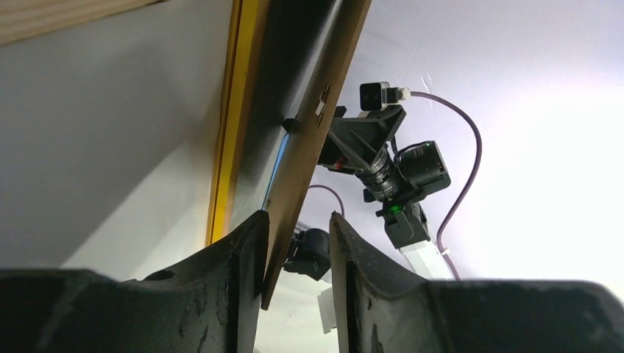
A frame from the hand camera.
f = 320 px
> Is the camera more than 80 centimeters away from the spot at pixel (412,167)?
nope
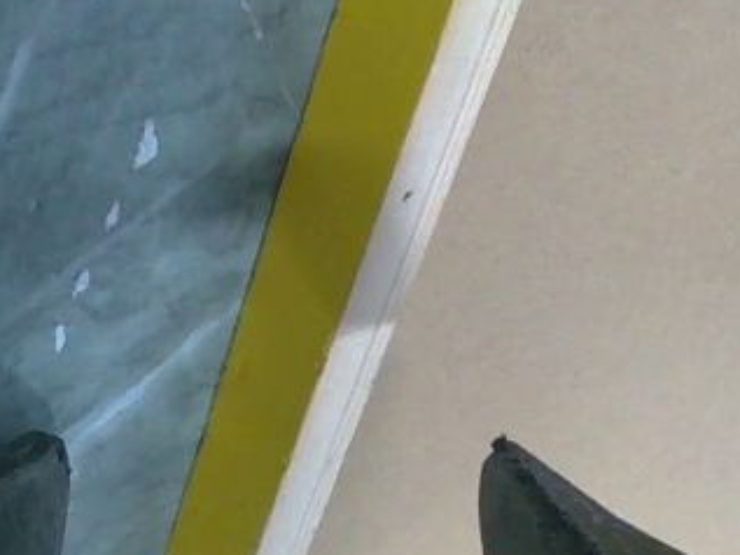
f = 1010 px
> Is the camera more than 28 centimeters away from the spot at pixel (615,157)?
nope
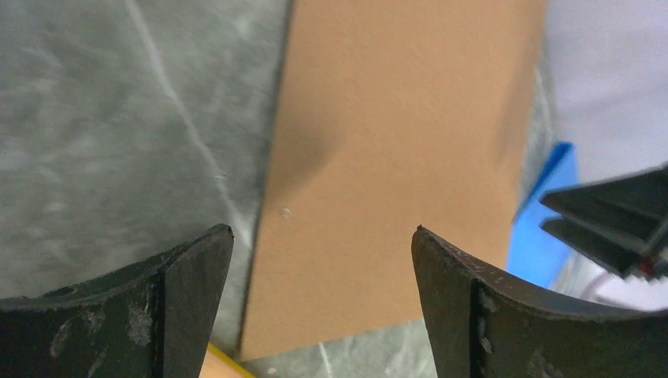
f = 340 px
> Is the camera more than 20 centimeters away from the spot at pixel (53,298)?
nope
